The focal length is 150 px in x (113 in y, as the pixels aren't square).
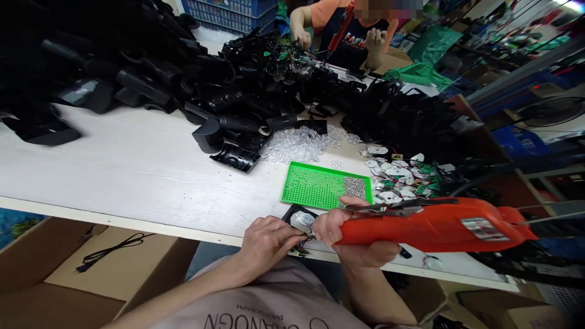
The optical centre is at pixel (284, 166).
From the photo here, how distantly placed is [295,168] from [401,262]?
15.84 inches

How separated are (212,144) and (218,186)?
142 mm

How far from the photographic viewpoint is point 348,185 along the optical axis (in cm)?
43.1

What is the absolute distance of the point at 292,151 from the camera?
0.442 m

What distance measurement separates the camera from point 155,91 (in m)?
0.404

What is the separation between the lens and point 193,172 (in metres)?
0.376

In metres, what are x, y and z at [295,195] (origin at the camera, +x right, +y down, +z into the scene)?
(0.030, 0.100, 0.383)

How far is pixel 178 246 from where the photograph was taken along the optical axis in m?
0.423

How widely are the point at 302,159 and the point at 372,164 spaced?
252mm

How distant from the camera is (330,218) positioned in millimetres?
183

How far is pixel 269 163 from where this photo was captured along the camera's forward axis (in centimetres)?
43.4

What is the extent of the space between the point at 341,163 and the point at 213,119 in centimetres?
40.9

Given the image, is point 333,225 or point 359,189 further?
point 359,189

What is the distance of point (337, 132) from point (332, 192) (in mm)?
324

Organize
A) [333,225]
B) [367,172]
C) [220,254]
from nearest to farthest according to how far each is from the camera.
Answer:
1. [333,225]
2. [220,254]
3. [367,172]

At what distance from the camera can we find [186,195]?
1.122 ft

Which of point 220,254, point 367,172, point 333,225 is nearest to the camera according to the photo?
point 333,225

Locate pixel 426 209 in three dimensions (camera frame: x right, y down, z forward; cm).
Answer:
(10.9, 4.4, 11.1)

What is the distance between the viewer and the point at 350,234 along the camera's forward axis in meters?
0.168

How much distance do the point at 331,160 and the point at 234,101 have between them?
14.93 inches

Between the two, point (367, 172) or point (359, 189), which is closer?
point (359, 189)

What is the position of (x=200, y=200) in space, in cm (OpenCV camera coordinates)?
(-19.9, 10.5, 34.3)

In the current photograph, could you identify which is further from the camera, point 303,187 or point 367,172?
point 367,172
